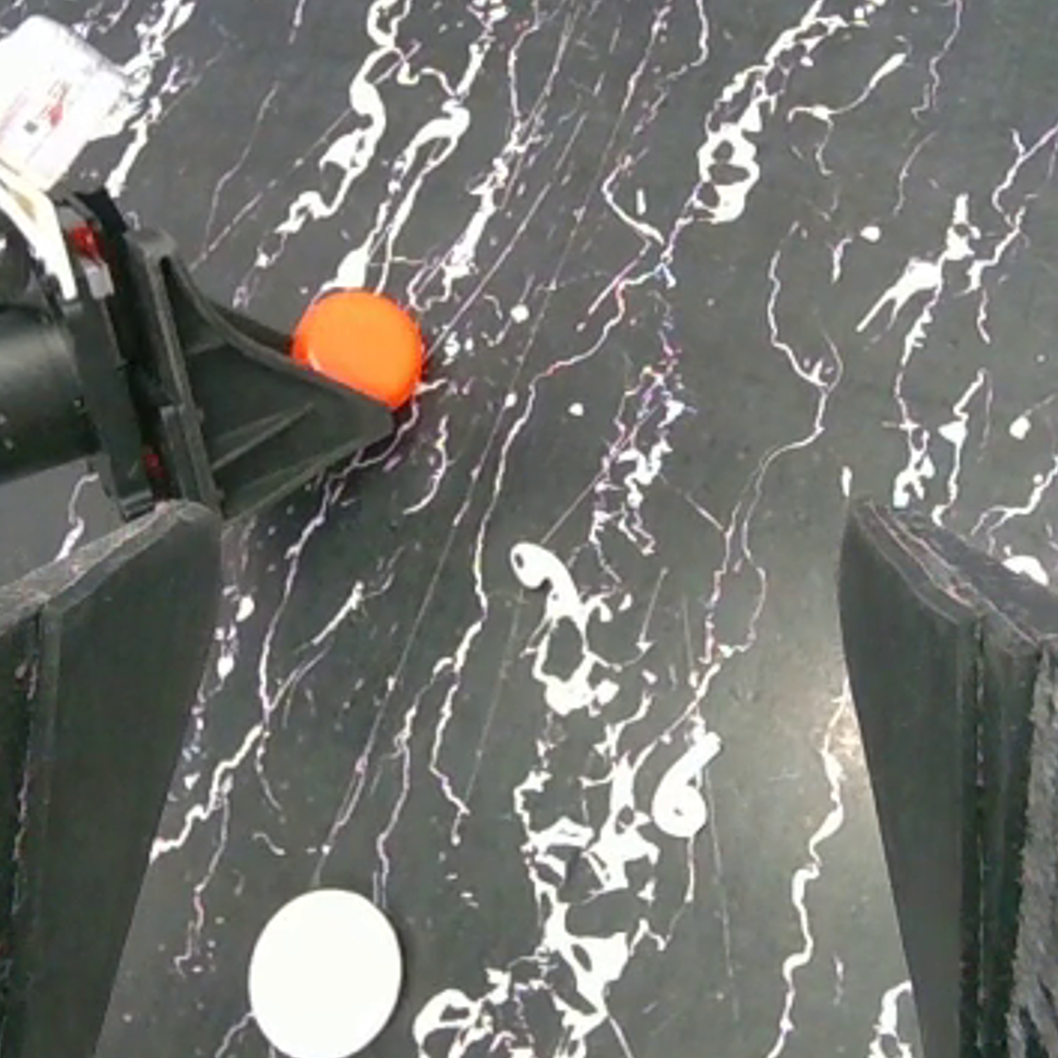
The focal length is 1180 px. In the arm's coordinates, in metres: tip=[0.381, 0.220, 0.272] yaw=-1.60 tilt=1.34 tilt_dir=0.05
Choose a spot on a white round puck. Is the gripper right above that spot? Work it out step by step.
White round puck: at (327, 963)
Going straight down, the gripper lands at: (801, 775)
Gap right in the picture ~ -0.153 m
Gap up in the picture ~ -0.053 m
Picture right, in the arm's axes = (cos(yaw), sin(yaw)) = (cos(-1.60), sin(-1.60)) = (-0.029, -1.000)
Picture up, in the arm's axes = (-sin(yaw), cos(yaw)) = (1.000, -0.029)
Move = gap right * picture right + gap up * picture up = -0.153 * (-0.029, -1.000) + (-0.053) * (1.000, -0.029) = (-0.049, 0.155) m
Goal = tip + move = (0.381, 0.220) + (-0.049, 0.155) = (0.332, 0.375) m
Distance to move = sqrt((-0.049)**2 + 0.155**2) = 0.163 m
Lined up (within 0.02 m)? 0.163 >= 0.02, so no
